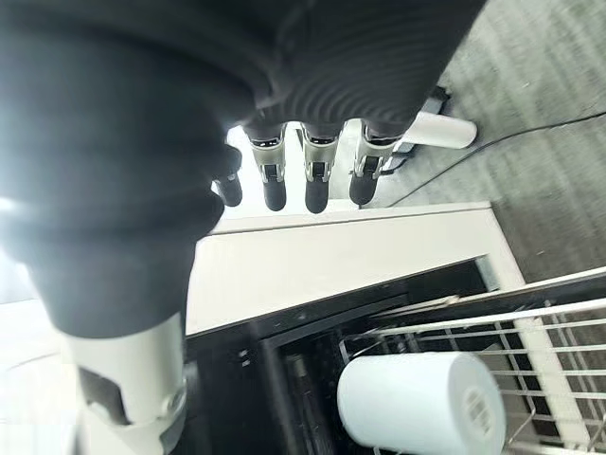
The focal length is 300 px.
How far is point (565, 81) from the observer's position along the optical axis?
538 millimetres

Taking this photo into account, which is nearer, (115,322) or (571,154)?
(115,322)

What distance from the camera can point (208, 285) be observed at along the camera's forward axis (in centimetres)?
28.8

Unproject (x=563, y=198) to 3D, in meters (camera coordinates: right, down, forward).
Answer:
(0.529, -0.092, 0.560)

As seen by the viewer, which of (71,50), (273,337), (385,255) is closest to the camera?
(71,50)

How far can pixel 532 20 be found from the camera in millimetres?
567

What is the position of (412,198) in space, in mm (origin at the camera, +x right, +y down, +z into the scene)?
(353, -134, 839)

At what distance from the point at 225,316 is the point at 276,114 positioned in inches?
9.33

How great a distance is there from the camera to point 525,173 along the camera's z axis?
0.607 m

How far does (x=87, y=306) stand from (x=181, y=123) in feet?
0.136

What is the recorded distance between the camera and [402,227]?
46.7 centimetres

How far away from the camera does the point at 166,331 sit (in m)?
0.072

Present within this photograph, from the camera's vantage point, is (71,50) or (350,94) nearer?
(71,50)

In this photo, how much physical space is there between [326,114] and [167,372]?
82mm

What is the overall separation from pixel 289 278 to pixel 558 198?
1.919 feet

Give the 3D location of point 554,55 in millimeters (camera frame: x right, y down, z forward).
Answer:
(508, -365, 547)

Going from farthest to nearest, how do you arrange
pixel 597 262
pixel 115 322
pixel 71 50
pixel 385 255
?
1. pixel 597 262
2. pixel 385 255
3. pixel 115 322
4. pixel 71 50

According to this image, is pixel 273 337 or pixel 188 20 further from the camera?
pixel 273 337

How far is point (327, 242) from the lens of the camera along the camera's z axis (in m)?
0.384

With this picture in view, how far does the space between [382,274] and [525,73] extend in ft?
1.819

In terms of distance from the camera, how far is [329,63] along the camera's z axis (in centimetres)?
6.8

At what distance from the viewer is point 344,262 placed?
15.18 inches

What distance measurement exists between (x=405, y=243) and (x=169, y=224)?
1.463ft
